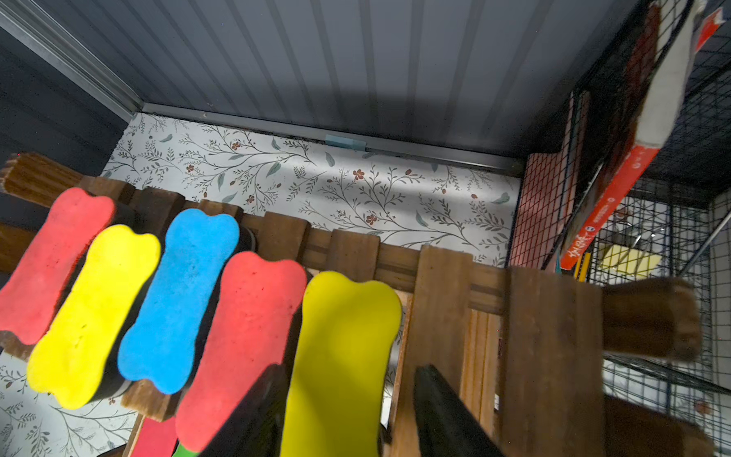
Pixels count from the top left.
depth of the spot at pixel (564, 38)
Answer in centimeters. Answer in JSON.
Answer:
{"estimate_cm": 26.9}
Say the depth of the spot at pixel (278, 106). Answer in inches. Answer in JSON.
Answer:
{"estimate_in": 18.8}
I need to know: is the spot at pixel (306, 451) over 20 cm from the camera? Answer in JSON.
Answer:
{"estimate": false}
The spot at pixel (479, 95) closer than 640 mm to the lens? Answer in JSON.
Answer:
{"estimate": true}
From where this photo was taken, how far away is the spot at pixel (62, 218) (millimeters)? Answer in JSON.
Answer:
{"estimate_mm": 135}
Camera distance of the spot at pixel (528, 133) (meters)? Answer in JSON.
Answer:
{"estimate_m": 0.391}
